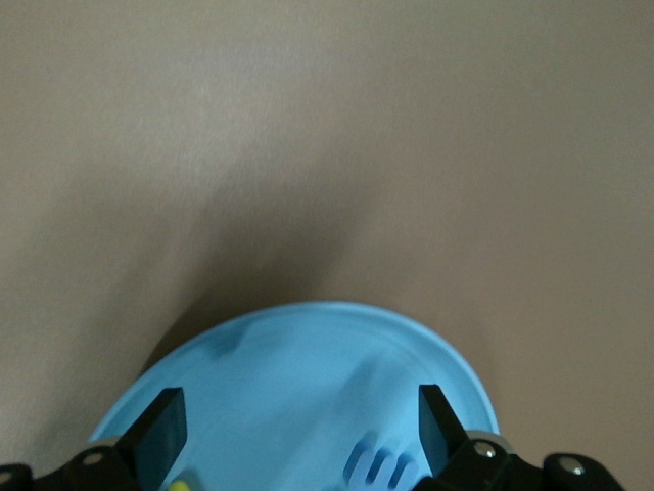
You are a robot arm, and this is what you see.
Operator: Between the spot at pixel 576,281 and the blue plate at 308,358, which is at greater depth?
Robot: spot at pixel 576,281
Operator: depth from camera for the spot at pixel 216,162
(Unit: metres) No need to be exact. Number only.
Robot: 0.17
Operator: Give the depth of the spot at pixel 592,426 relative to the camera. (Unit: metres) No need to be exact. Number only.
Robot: 0.24
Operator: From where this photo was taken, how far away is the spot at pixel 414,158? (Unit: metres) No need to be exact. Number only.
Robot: 0.19
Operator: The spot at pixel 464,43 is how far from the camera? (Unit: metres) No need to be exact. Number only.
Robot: 0.19
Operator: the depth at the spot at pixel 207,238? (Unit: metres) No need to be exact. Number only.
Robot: 0.17
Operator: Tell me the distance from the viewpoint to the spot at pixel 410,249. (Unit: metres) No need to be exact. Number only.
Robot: 0.20
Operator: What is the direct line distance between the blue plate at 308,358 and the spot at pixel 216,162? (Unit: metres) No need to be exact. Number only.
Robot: 0.10
